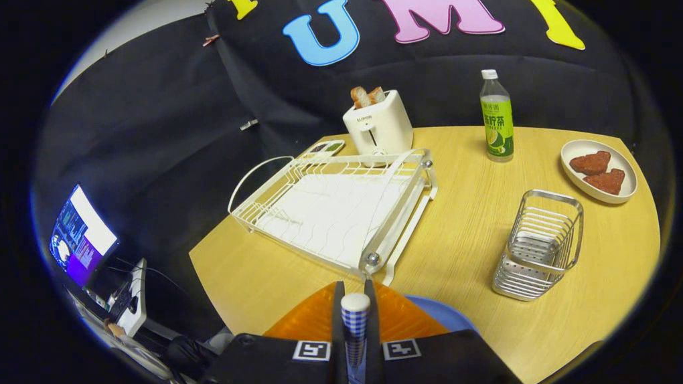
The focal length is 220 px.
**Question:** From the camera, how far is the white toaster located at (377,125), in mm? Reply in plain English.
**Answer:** In camera coordinates, the white toaster located at (377,125) has a depth of 447 millimetres.

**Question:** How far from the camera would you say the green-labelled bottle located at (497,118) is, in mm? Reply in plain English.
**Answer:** The green-labelled bottle located at (497,118) is at a depth of 304 millimetres.

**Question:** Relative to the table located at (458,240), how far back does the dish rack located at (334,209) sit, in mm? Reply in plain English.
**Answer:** The depth gap between the table located at (458,240) and the farther dish rack located at (334,209) is 184 millimetres.

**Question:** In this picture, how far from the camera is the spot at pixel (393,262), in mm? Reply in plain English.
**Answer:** The depth of the spot at pixel (393,262) is 277 millimetres.

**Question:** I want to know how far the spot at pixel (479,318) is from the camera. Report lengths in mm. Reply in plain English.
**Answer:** In this image, the depth of the spot at pixel (479,318) is roughly 160 millimetres.

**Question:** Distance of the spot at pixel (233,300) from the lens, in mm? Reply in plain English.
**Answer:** The spot at pixel (233,300) sits 327 millimetres from the camera.

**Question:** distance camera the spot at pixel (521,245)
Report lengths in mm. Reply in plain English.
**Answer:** From where the picture was taken, the spot at pixel (521,245) is about 204 millimetres away.

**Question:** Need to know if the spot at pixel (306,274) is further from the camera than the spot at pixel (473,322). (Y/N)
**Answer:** Y

